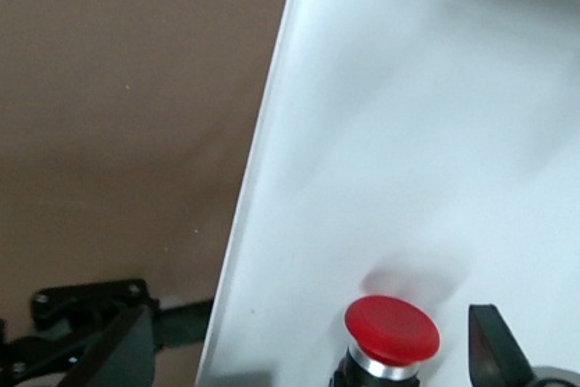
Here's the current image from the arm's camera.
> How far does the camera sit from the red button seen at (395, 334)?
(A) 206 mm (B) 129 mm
A
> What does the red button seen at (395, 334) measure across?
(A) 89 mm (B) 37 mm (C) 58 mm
B
